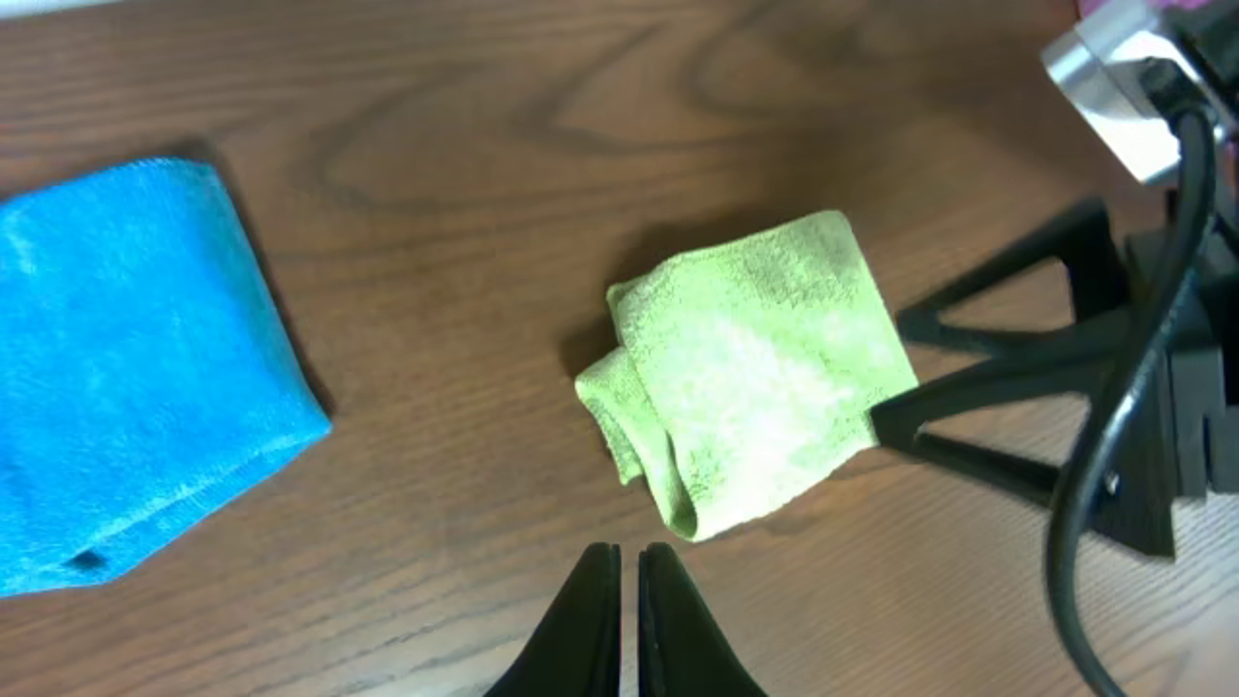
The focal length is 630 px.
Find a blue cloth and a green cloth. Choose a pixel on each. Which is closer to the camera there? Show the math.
Blue cloth: at (161, 409), depth ~ 23.8 cm
Green cloth: at (750, 368), depth ~ 29.8 cm
Comparison: 23.8 < 29.8
Closer: blue cloth
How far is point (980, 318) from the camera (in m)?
0.380
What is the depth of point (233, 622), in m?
0.263
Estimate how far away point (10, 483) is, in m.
0.218
